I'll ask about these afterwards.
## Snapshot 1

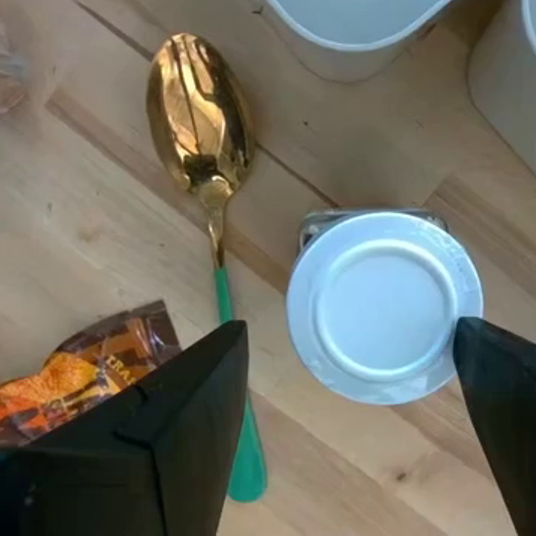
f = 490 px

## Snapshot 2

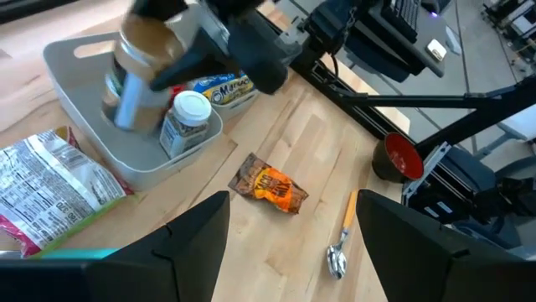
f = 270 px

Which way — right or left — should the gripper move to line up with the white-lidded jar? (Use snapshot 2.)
left
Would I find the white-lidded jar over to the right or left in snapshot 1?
right
